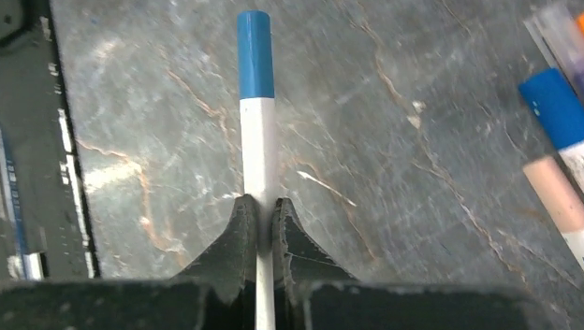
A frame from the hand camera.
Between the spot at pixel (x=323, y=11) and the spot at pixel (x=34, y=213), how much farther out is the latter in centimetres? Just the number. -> 7
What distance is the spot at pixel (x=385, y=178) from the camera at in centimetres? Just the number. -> 20
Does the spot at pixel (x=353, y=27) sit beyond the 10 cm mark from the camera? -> Yes
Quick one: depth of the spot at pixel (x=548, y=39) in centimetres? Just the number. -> 17
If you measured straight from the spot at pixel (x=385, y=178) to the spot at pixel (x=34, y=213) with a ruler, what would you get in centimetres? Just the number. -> 24
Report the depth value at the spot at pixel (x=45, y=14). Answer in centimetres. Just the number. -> 28
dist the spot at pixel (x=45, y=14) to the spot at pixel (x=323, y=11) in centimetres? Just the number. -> 20
